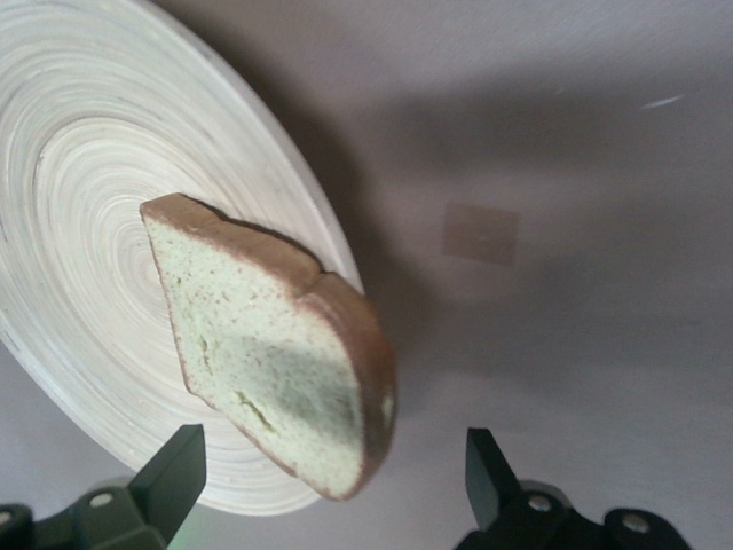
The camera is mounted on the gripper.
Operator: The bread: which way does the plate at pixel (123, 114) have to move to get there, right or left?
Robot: Right
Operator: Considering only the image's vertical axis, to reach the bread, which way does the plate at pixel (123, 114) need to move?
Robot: Down
